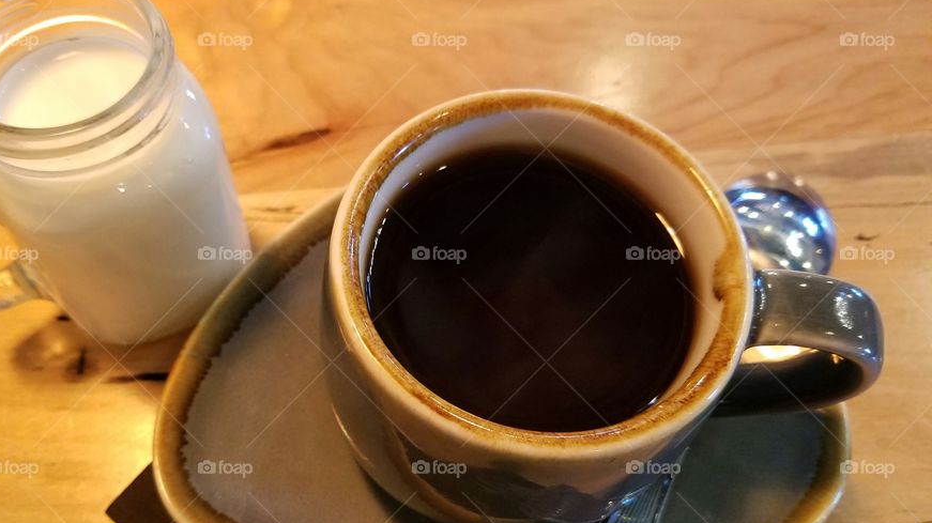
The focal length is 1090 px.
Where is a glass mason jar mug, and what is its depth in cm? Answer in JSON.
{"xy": [83, 160], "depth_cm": 24.2}
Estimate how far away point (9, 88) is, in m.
0.266
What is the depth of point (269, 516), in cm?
24.8
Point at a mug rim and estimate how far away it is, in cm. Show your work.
Location: (488, 429)
Opposite edges: (334, 224), (738, 355)
Size in the image = sqrt((738 - 334)**2 + (355 - 224)**2) = 425 px
Real size ~ 8.5 cm
Distance from the camera = focal length * real size / size in the image = 1090 * 8.5 / 425 = 21.8 cm
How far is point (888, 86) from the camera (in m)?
0.330
